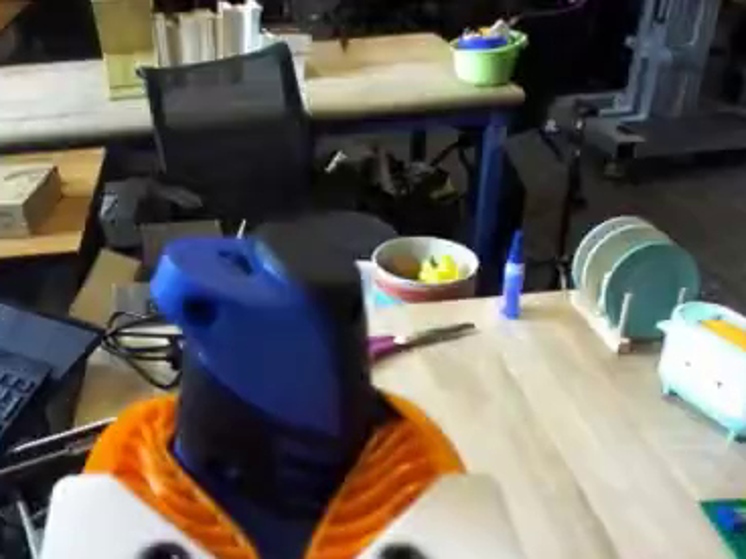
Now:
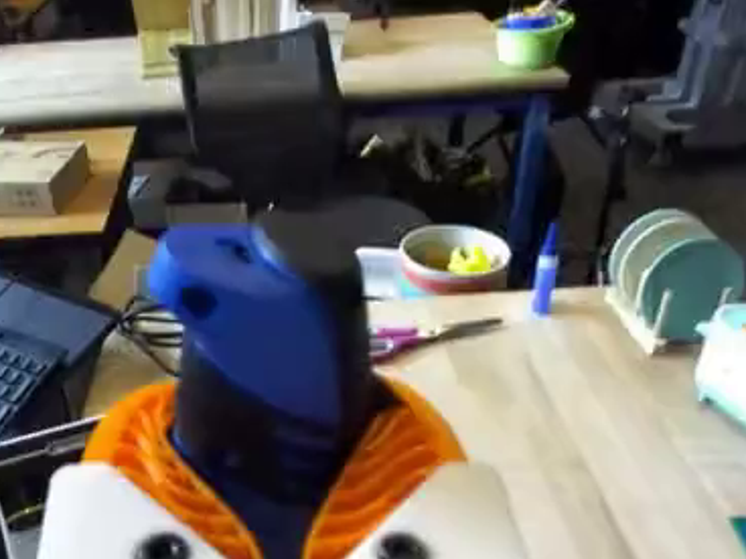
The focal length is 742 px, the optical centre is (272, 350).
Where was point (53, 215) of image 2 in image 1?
[28, 236]
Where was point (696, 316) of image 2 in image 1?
[656, 316]
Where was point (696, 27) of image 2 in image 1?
[642, 44]
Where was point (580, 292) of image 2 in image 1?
[546, 297]
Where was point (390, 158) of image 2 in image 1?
[356, 174]
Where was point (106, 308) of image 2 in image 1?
[89, 325]
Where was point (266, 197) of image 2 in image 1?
[237, 214]
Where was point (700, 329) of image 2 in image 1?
[660, 326]
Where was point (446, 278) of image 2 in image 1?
[418, 287]
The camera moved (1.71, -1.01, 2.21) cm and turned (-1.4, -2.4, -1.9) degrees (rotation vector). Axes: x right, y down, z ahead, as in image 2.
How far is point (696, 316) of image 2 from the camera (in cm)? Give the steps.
Same point in image 1: (656, 316)
Lens distortion: small
Without the rotation = (656, 316) rotated by (1.4, 2.4, 1.9) degrees = (698, 310)
Disparity in y = 310 - 316 = -6 px, too small to triangulate
Depth ≈ 88.2 cm
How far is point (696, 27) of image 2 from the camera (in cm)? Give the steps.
Same point in image 1: (642, 44)
Lens distortion: small
Without the rotation = (642, 44) rotated by (1.4, 2.4, 1.9) degrees = (696, 29)
Disparity in y = 29 - 27 = 2 px, too small to triangulate
Depth ≈ 342.9 cm
